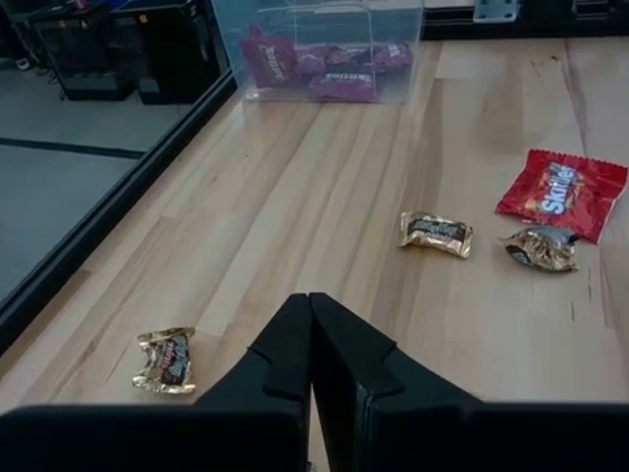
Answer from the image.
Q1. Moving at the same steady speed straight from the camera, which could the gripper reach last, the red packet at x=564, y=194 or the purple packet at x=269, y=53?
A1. The purple packet.

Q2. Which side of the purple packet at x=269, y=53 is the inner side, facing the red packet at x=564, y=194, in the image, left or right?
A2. Right.

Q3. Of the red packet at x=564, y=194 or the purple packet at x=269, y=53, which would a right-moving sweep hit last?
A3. The red packet.

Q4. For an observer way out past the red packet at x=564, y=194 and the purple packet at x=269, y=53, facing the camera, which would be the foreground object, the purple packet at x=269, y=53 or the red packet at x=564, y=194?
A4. The purple packet.

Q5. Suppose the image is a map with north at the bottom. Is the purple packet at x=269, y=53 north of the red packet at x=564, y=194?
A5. No.

